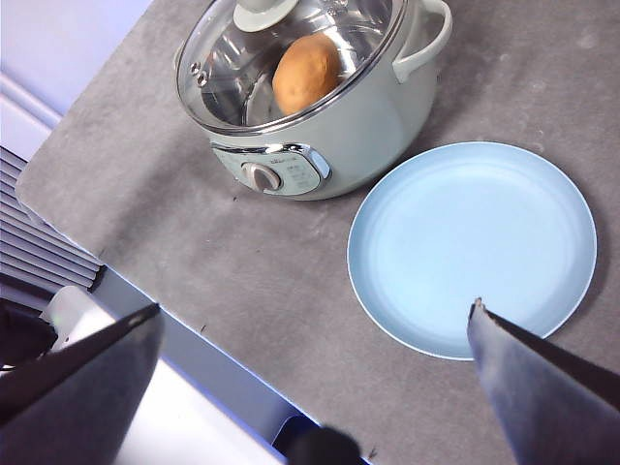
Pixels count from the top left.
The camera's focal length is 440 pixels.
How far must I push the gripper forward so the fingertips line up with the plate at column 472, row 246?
about 9.3 inches

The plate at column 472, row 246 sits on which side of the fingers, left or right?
right

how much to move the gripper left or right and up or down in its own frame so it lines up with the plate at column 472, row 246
right 5.4 inches and down 3.1 inches

